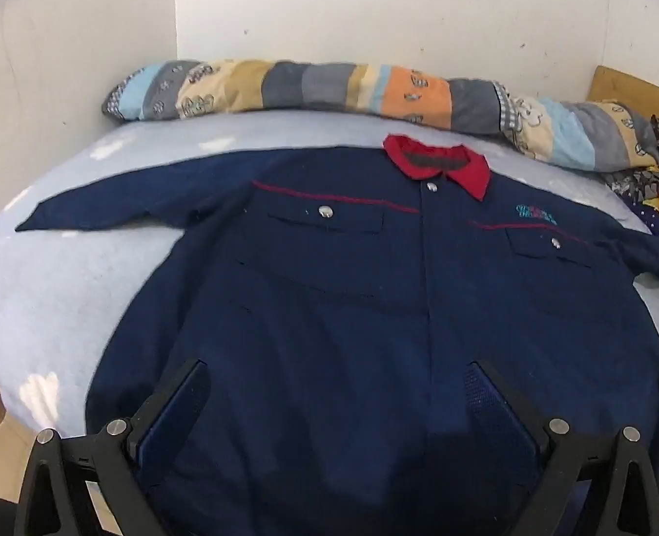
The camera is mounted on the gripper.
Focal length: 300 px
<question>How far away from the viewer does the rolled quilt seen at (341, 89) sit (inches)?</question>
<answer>About 25.3in.</answer>
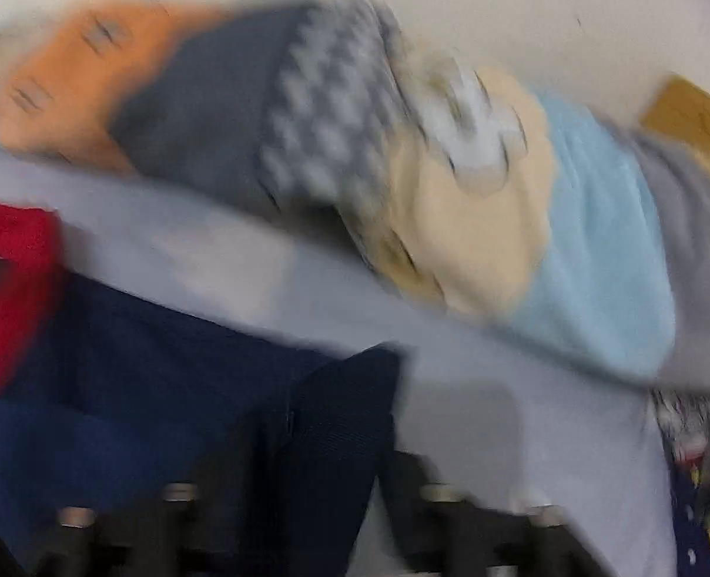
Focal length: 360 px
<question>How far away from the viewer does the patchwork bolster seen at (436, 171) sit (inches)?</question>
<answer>About 8.4in.</answer>
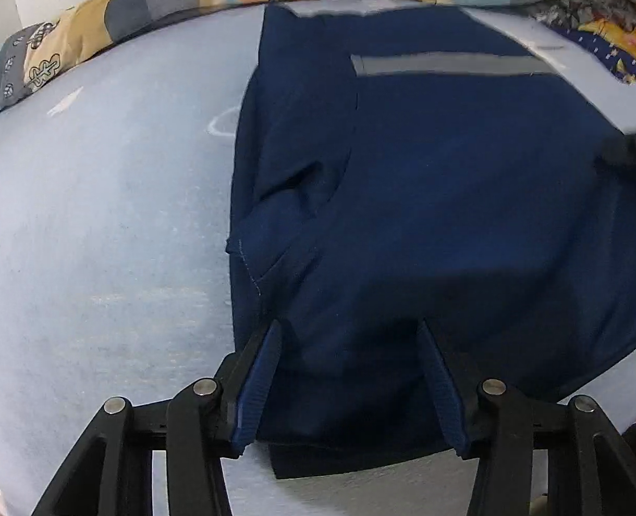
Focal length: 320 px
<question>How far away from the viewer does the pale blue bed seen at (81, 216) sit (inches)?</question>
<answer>About 7.8in.</answer>
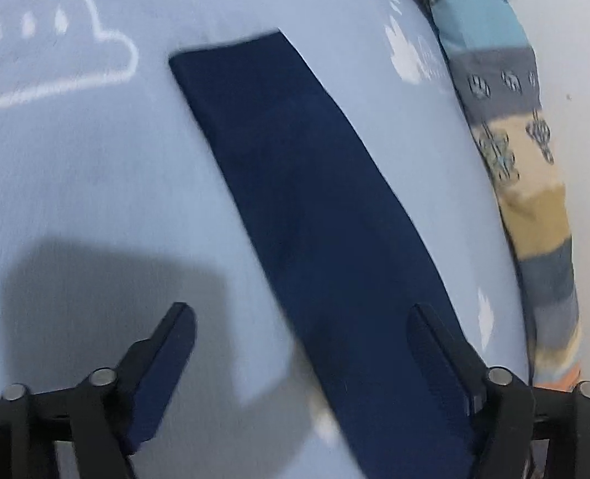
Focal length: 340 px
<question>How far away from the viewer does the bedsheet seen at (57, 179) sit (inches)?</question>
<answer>About 3.8in.</answer>
